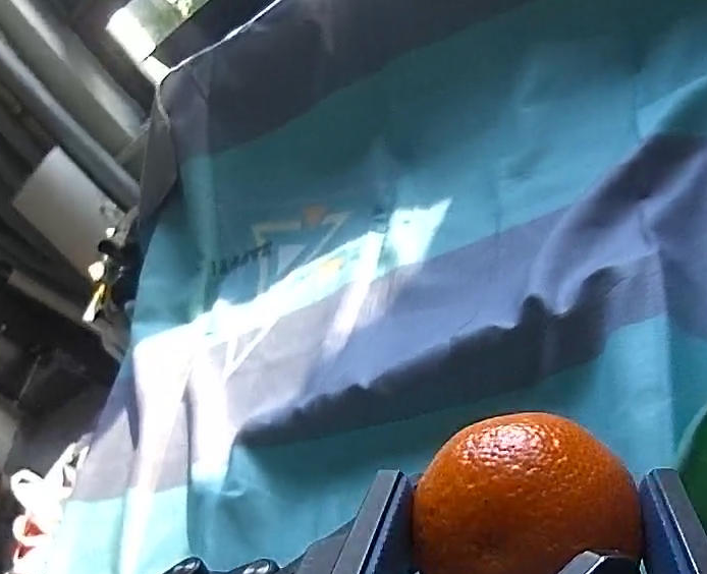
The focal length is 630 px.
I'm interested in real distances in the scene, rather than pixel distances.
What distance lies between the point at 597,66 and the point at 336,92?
274 mm

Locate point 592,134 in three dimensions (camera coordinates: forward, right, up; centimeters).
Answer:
(43.7, 17.4, 11.7)

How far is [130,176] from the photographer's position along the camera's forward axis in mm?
1414

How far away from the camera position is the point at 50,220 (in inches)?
49.53

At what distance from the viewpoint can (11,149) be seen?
132.0 cm

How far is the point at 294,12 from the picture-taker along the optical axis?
657 millimetres

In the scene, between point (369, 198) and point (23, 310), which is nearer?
point (369, 198)

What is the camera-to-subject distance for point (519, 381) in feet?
1.039

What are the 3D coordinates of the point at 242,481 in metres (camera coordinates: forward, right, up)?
(0.409, -0.079, -0.128)

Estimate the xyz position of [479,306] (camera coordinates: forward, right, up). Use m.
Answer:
(0.382, 0.077, -0.012)

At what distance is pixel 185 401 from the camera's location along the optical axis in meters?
0.582

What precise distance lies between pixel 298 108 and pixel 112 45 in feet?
3.377

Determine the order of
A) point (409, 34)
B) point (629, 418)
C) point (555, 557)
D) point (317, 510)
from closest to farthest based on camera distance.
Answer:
point (555, 557) < point (629, 418) < point (317, 510) < point (409, 34)

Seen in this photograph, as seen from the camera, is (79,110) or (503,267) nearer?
(503,267)

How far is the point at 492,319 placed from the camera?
0.332 meters

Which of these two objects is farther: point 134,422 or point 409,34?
point 134,422

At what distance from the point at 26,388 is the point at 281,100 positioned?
2.178 meters

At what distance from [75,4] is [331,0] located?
3.516 feet

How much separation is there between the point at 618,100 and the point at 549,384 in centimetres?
26.5

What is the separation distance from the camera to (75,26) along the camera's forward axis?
1.381 m

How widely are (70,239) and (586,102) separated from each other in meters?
1.159

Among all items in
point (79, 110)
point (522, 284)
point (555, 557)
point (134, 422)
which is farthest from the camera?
point (79, 110)

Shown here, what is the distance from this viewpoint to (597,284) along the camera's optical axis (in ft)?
0.953
